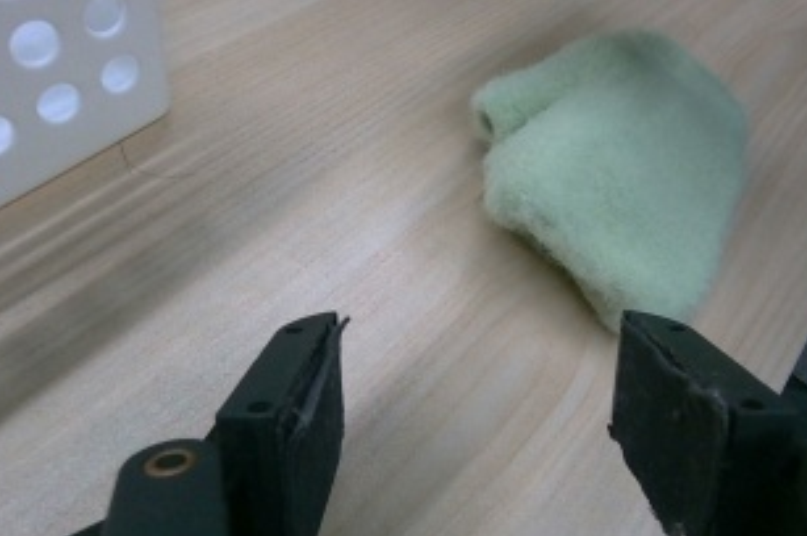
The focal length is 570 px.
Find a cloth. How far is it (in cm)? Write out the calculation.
Location: (616, 169)
Edge pixels: (521, 69), (719, 257)
Size in the image = √((719 - 521)² + (257 - 69)²) = 273 px
True size ≈ 7.7 cm
Depth = focal length · true size / size in the image = 570 · 7.7 / 273 = 16.1 cm
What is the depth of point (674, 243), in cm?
15.0
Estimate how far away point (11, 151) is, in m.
0.120
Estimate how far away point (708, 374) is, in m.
0.076
